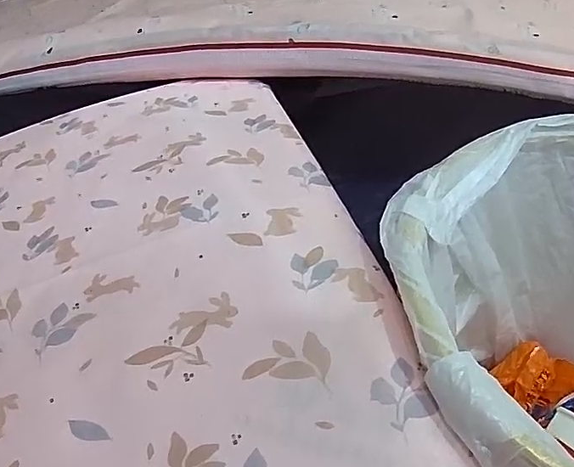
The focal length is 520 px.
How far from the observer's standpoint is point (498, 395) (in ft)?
0.528

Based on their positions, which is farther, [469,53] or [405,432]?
[469,53]

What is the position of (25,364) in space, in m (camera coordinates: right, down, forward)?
(-0.122, 0.055, 0.215)

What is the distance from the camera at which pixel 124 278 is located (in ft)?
0.821

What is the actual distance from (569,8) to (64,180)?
1.759 feet

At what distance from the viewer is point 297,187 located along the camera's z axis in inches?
11.50

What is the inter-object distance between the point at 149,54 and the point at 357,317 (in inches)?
12.97

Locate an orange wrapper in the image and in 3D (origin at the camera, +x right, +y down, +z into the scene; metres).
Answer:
(528, 369), at (0.187, 0.097, 0.363)

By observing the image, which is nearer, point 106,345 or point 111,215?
point 106,345

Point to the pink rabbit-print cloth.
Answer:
(87, 335)

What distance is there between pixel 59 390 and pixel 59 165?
202mm

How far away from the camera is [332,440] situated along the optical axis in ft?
0.563

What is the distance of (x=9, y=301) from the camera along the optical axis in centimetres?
25.0

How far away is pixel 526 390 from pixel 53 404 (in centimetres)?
32.9

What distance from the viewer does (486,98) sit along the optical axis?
1.378 ft

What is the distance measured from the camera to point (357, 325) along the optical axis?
20.9 centimetres

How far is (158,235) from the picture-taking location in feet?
0.896

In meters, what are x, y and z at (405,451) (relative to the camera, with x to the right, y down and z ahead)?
(0.041, 0.073, 0.164)

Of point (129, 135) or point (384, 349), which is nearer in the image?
point (384, 349)
